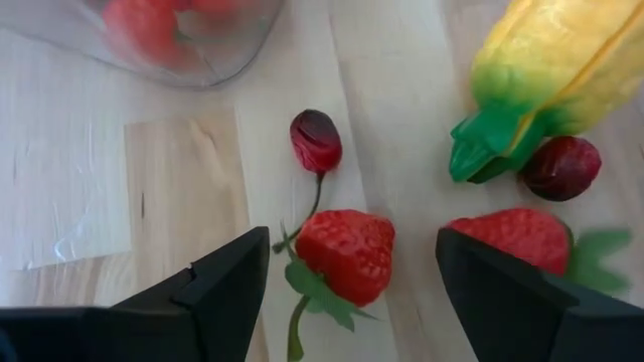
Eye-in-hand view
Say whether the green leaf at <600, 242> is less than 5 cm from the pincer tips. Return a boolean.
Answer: false
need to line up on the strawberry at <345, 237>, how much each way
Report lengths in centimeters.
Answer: left by 0.4 cm, up by 0.7 cm
